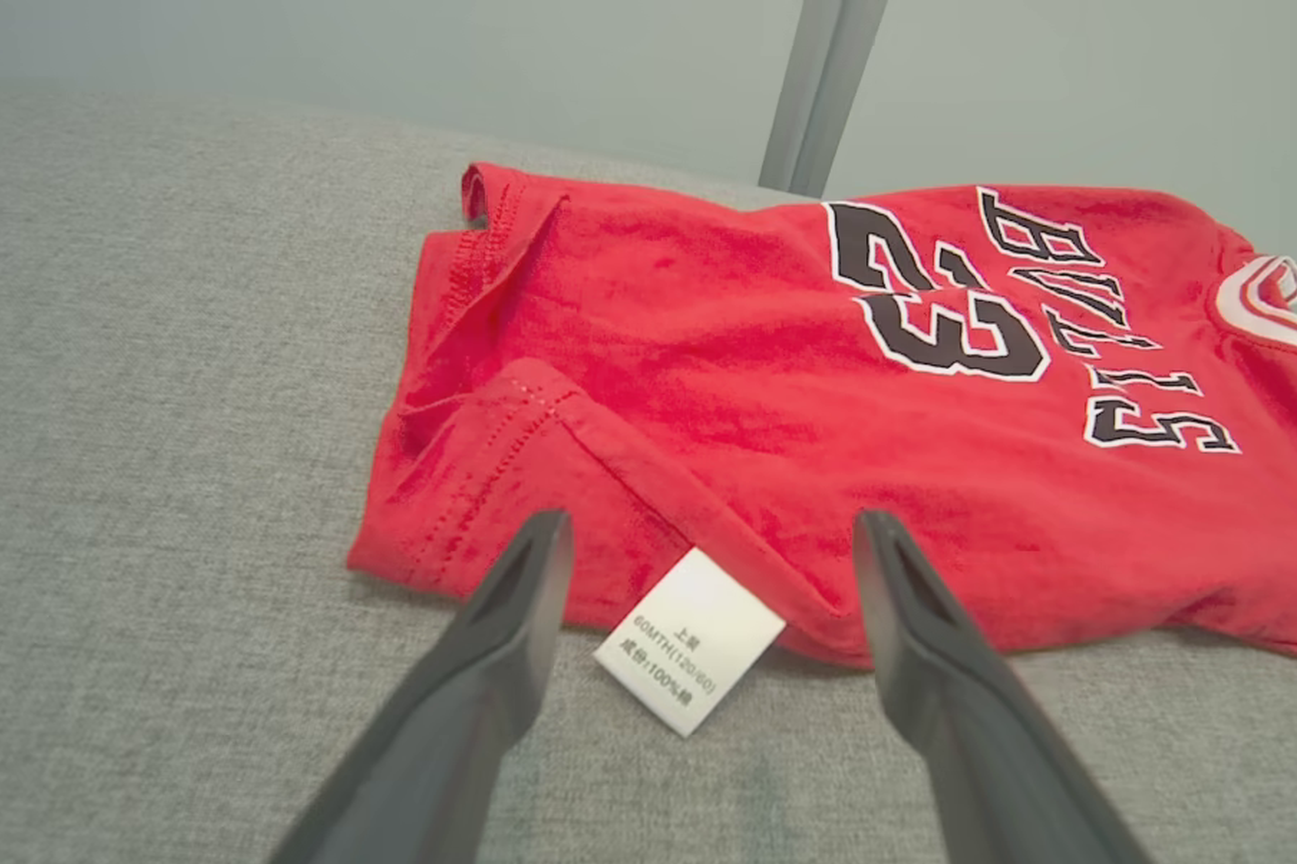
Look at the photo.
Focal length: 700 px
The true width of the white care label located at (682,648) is 1.2 in.
